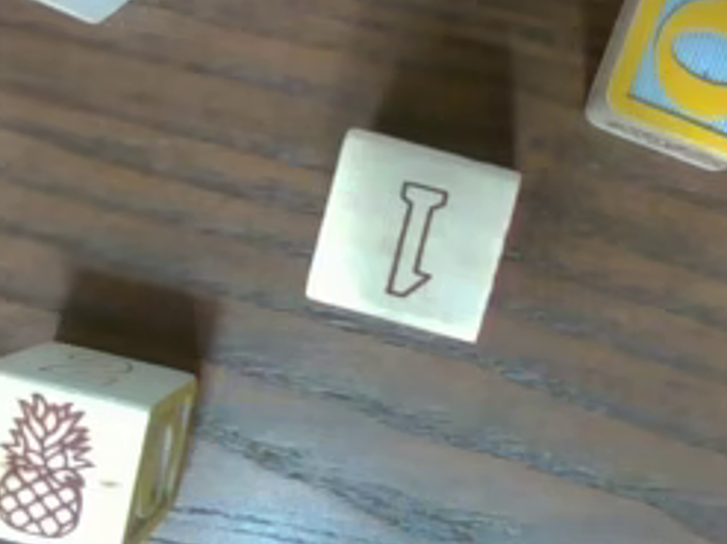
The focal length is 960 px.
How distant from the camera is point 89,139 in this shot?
0.642 ft

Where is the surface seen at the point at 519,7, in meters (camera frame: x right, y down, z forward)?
(0.031, -0.052, 0.184)

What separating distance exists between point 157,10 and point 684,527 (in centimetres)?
14.7

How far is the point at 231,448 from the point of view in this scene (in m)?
0.198

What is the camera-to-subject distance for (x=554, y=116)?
185 millimetres

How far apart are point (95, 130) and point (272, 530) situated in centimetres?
8.7

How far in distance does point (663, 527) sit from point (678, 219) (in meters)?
0.063

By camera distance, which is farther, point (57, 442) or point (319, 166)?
point (319, 166)

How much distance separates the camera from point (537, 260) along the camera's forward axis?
0.188 metres

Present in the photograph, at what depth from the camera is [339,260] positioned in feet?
0.529

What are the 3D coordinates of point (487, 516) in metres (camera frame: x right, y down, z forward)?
(0.026, 0.050, 0.193)

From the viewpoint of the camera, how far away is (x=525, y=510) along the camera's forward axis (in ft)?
0.630

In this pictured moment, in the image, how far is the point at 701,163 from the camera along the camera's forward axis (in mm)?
174

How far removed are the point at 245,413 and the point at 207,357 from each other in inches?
0.53

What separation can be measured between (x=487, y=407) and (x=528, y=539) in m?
0.029

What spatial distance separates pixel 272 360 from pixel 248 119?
4.8cm

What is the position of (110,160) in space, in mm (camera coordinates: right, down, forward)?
(-49, -22, 196)

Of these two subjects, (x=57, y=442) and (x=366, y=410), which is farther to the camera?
(x=366, y=410)

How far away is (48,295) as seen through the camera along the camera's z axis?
199 millimetres

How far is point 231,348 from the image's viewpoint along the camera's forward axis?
0.196 meters

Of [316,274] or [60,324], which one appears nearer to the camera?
[316,274]
